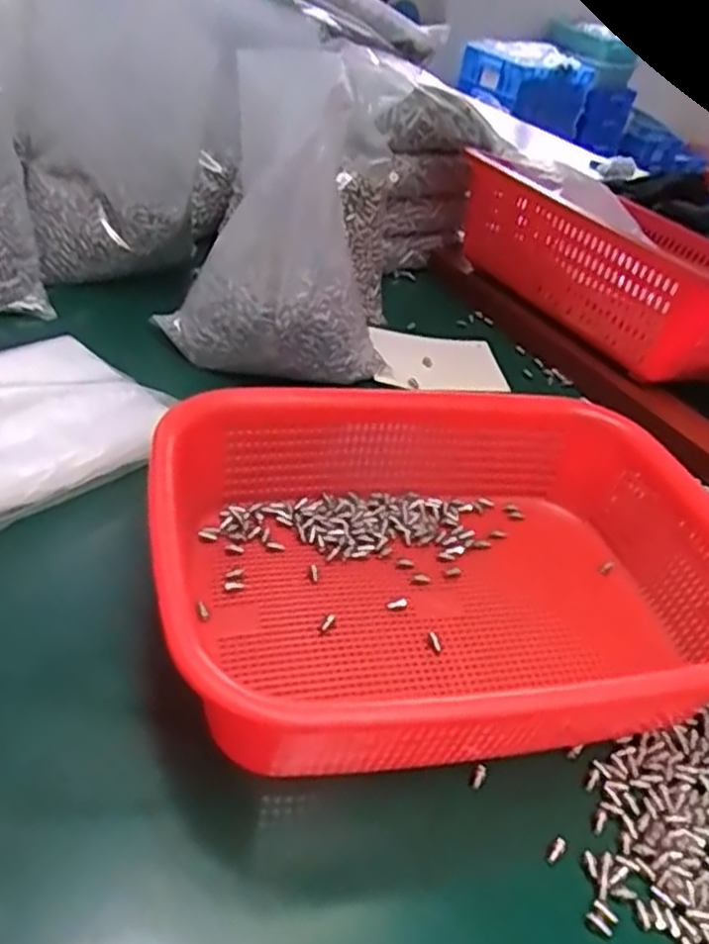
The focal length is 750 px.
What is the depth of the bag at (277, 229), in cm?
48.8
